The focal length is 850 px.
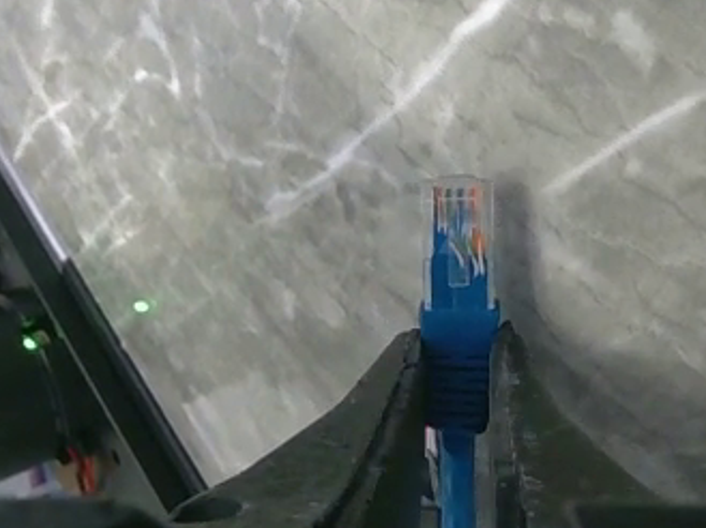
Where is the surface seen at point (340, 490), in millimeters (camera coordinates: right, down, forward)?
(-1, 21, 81)

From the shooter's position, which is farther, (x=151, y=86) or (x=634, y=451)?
(x=151, y=86)

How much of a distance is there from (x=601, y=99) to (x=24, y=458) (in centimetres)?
26.4

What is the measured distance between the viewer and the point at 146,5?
225 millimetres

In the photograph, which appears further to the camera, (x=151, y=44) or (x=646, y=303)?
(x=151, y=44)

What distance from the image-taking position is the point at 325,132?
0.179 metres

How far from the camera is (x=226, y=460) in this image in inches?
10.60

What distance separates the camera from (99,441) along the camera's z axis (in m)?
0.323

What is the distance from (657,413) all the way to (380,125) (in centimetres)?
7.5

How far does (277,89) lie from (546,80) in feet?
0.250

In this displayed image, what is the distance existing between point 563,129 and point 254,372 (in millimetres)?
133

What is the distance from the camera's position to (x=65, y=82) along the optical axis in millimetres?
281

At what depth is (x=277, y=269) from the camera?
0.689 ft

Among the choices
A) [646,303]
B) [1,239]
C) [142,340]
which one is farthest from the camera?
[1,239]

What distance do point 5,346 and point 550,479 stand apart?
0.274 metres

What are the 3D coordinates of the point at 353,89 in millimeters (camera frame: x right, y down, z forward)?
(0, -34, 167)

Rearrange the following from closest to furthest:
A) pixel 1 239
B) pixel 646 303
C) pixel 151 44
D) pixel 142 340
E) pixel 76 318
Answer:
pixel 646 303 → pixel 151 44 → pixel 142 340 → pixel 76 318 → pixel 1 239

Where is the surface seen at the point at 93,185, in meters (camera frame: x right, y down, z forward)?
(-0.083, -0.026, 0.289)

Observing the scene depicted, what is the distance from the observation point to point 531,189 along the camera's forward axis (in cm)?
13.8

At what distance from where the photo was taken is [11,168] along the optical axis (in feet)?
1.139

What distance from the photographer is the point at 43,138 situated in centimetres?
31.2

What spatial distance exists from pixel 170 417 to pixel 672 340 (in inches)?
8.14

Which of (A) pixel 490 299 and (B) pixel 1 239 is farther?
(B) pixel 1 239
